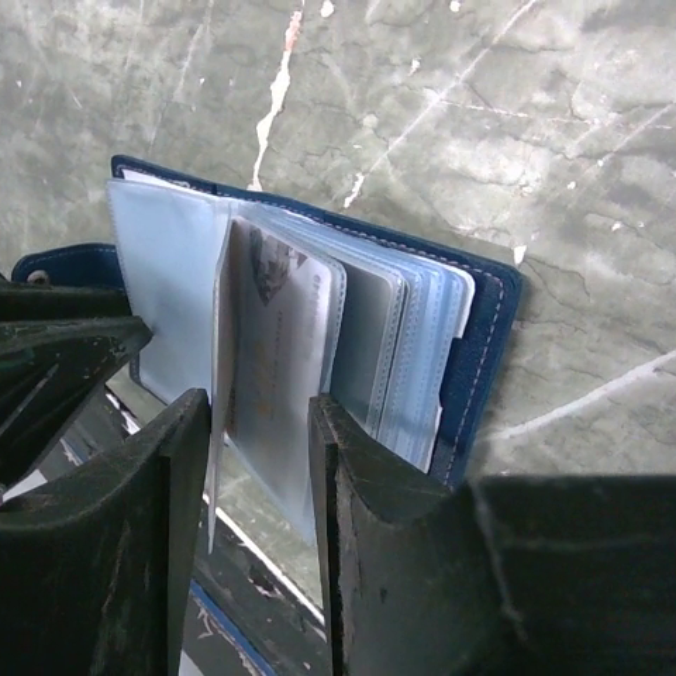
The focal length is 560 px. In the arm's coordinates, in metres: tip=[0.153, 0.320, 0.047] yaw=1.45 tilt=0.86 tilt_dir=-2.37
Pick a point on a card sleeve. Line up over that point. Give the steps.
Card sleeve: pixel (276, 366)
Where the gripper would land: (306, 377)
Error right in the image ≈ -0.014 m
Error up in the image ≈ -0.003 m
Image right, in the arm's axes = (cos(yaw), sin(yaw)) = (cos(1.45), sin(1.45)) = (0.121, 0.993)
Image up, in the arm's axes = (-sin(yaw), cos(yaw)) = (-0.993, 0.121)
Move = error right × image right + error up × image up = -0.014 × (0.121, 0.993) + (-0.003) × (-0.993, 0.121) = (0.001, -0.014) m
Goal = tip + move = (0.153, 0.320) + (0.001, -0.014) = (0.154, 0.306) m
Length of the move = √(0.001² + (-0.014)²) = 0.014 m
Lined up to begin with (within 0.02 m)? 0.014 < 0.02, so yes
